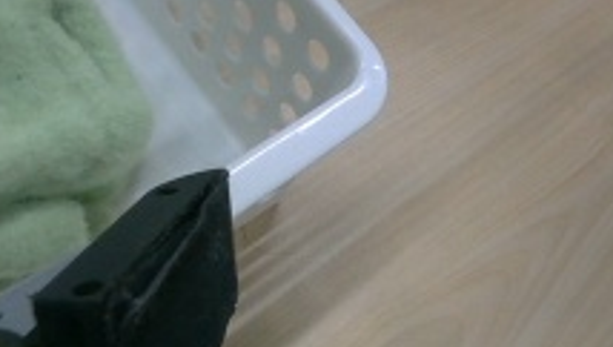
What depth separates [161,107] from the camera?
23.6 centimetres

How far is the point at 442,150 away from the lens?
259 mm

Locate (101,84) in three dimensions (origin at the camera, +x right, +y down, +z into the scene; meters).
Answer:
(-0.054, -0.024, 0.179)

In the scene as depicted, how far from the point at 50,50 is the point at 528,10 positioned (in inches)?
9.32

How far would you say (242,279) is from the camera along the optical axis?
0.702 ft

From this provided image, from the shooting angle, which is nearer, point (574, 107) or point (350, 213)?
point (350, 213)

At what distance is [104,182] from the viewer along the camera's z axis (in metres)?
0.179

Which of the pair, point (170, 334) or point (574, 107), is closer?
point (170, 334)

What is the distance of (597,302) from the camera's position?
0.800 feet

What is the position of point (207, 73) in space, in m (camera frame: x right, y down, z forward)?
(-0.034, -0.036, 0.230)

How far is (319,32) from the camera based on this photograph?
170 millimetres

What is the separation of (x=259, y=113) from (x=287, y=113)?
0.054ft

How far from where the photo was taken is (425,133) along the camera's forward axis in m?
0.261

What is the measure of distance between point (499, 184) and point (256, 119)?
110 mm

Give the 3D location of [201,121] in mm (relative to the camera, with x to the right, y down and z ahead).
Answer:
(-37, -19, 236)

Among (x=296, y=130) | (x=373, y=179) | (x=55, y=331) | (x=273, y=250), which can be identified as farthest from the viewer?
(x=373, y=179)

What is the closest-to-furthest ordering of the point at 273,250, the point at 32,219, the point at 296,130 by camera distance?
the point at 296,130
the point at 32,219
the point at 273,250

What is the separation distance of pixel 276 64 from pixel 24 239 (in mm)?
82

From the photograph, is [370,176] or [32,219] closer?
[32,219]

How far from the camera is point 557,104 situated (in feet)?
0.950

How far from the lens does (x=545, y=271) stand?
0.245m

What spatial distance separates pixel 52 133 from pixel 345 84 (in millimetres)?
75

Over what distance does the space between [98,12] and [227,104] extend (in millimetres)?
54
